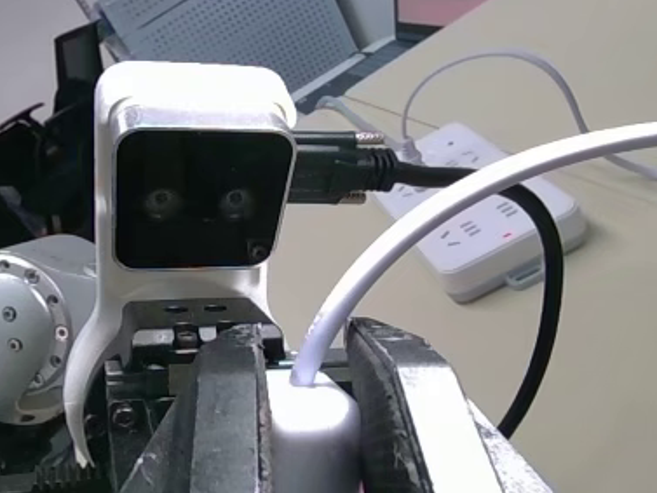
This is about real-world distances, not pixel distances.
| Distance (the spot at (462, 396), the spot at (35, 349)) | 0.195 meters |
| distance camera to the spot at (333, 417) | 0.083 meters |
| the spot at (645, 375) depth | 0.332 meters |
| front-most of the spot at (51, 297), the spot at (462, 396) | the spot at (462, 396) |
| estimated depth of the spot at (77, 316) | 0.238 meters |
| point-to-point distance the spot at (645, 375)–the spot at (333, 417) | 0.290 meters |
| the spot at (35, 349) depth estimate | 0.229 meters |
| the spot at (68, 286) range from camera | 0.238 meters |
